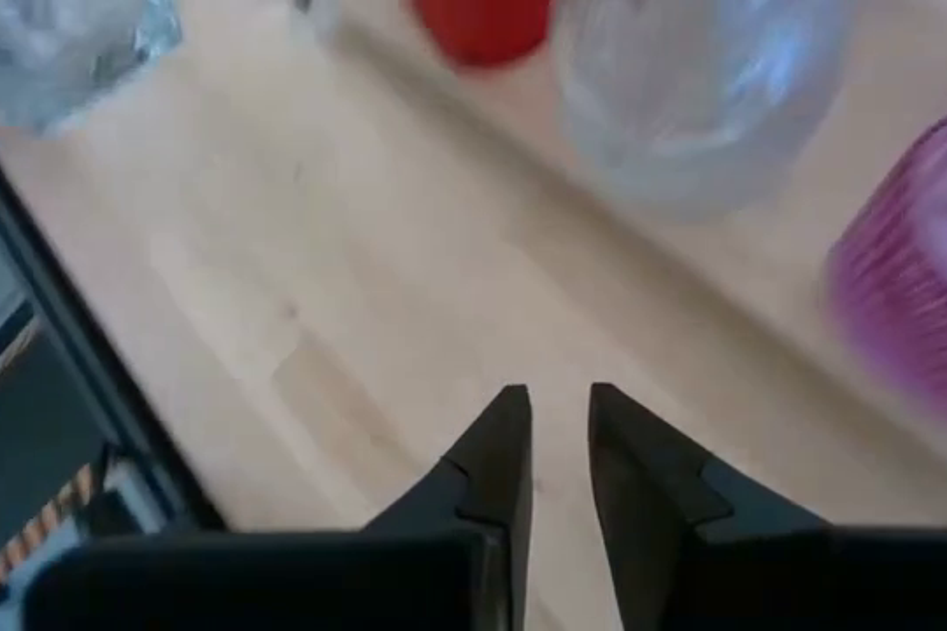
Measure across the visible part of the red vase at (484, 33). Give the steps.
Real span ≈ 4.5 cm
Edge pixels: (430, 33), (546, 33)
Span in the image = 546 − 430 = 116 px
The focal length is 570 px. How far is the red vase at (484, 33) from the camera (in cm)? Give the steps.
Depth = focal length × real span ÷ span in the image = 570 × 4.5 ÷ 116 = 22.1 cm
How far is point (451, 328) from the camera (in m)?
0.253
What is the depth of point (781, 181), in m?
0.179
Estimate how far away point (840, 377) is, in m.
0.166
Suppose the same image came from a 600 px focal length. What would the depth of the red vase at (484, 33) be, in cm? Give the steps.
Depth = focal length × real span ÷ span in the image = 600 × 4.5 ÷ 116 = 23.3 cm
